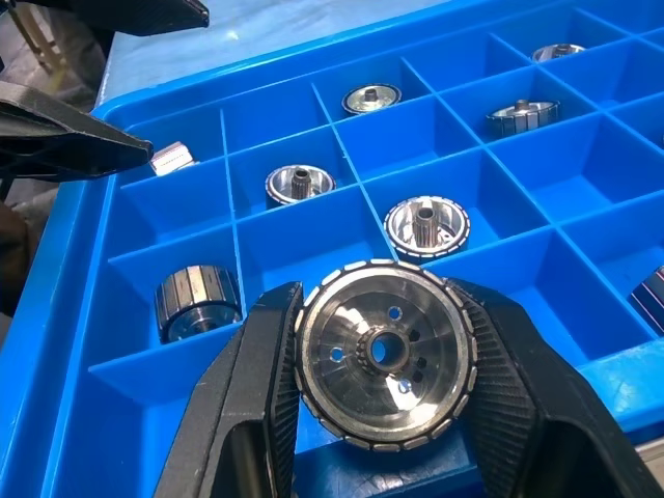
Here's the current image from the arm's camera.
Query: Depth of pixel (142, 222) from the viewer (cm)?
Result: 18.6 centimeters
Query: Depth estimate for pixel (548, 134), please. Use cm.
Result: 16.3 centimeters
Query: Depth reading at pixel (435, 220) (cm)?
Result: 15.6 centimeters
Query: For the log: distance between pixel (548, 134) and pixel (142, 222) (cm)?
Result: 17.8 centimeters
